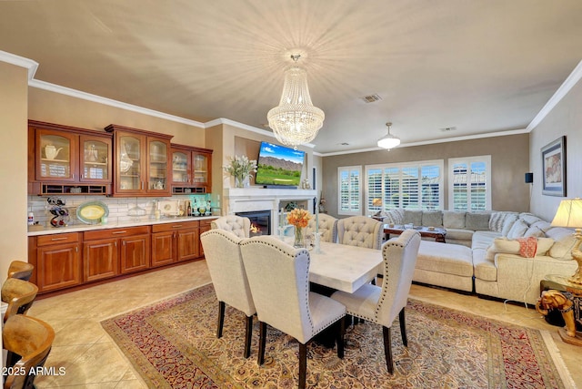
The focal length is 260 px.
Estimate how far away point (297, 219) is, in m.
2.590
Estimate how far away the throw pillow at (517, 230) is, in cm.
412.5
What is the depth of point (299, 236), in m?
2.721
